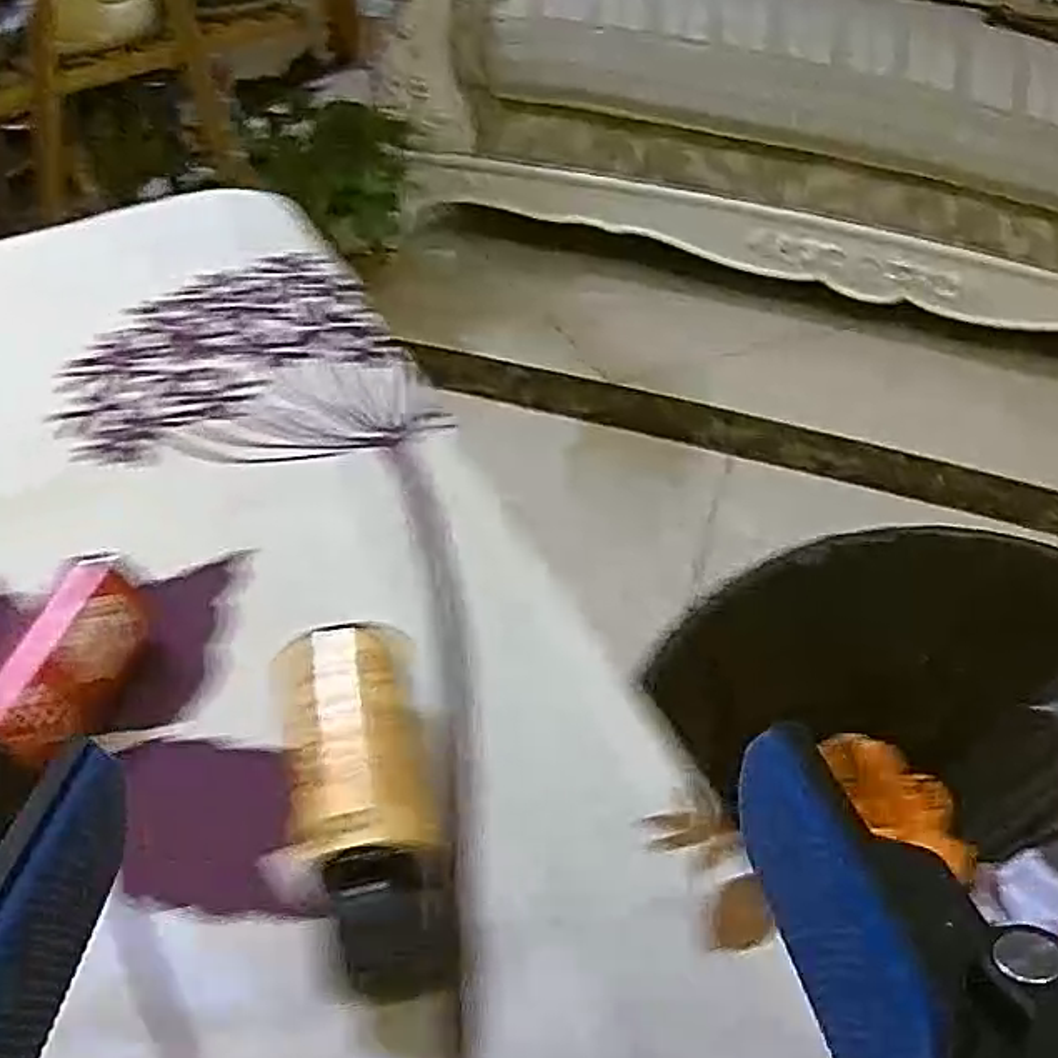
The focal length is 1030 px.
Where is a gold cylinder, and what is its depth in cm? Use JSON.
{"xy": [355, 760], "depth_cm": 17.8}
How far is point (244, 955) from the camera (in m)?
0.169
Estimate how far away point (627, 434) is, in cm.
133.9
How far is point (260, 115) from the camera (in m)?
1.508
